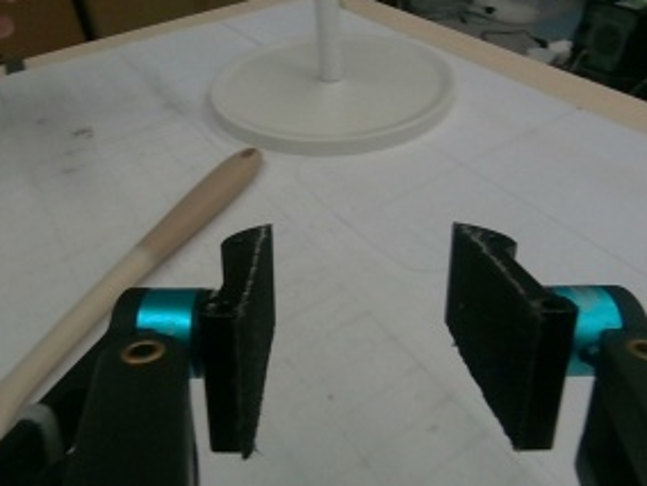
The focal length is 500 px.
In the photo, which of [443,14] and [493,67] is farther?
[443,14]

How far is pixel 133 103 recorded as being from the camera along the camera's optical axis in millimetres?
438

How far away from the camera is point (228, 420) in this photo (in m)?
0.08

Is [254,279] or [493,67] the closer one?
[254,279]

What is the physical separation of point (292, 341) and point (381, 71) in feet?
0.94

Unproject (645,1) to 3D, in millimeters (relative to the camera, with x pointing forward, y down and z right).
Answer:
(1417, -684, 913)

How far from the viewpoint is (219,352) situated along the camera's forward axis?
75 mm

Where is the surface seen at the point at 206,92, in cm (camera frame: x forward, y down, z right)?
(44.8, -13.7, -10.7)

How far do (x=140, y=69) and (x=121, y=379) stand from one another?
1.639ft

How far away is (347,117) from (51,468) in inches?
13.48

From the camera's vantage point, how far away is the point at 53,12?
1.70 m

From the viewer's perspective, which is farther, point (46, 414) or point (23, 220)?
point (23, 220)

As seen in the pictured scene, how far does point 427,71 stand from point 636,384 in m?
0.41

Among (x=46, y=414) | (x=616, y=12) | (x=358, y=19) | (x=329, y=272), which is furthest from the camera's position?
(x=616, y=12)

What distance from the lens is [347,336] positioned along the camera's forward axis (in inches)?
9.31

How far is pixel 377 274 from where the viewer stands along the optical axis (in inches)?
10.50

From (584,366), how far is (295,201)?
25.3 cm

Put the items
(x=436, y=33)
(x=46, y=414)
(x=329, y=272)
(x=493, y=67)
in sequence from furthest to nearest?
(x=436, y=33)
(x=493, y=67)
(x=329, y=272)
(x=46, y=414)

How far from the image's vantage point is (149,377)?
0.06 metres

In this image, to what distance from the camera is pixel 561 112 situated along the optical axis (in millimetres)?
386

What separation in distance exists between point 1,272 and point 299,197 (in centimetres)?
18.3

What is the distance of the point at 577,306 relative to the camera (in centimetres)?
7.2

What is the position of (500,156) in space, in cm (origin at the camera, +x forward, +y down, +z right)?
(34.6, -6.0, 12.2)
